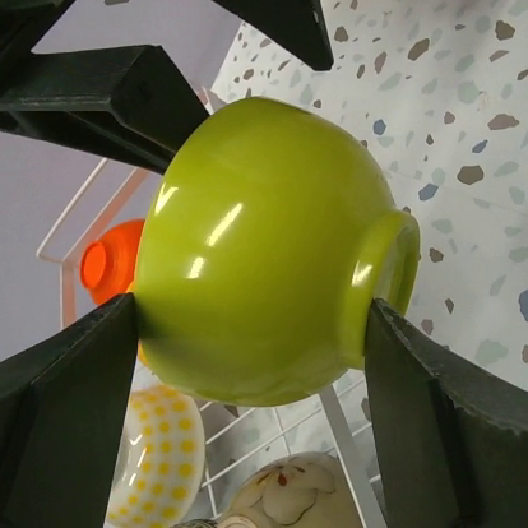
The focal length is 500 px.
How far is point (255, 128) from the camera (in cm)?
14.2
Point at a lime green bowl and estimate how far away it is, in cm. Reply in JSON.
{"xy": [277, 234], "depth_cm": 12.8}
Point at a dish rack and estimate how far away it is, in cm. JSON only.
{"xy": [246, 439], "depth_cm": 41.6}
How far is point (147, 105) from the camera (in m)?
0.138
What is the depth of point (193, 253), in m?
0.129
